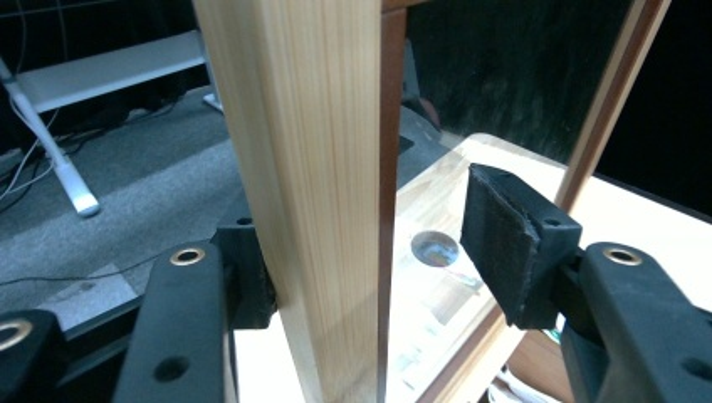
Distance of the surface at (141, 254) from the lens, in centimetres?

The distance between the lens and the surface at (141, 254) is 120.1 cm.

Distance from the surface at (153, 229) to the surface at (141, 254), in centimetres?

Measured in 3D, the distance from the surface at (141, 254) to the surface at (153, 229) is 11.6 cm.

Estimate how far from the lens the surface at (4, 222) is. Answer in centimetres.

Measured from the camera, the surface at (4, 222) is 128.6 cm away.

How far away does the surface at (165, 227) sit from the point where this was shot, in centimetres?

The distance between the lens and the surface at (165, 227) is 129.3 cm.

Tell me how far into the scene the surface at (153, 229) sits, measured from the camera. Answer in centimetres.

Relative to the camera, the surface at (153, 229) sits at a depth of 128.7 cm.

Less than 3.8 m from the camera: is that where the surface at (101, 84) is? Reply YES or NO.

YES

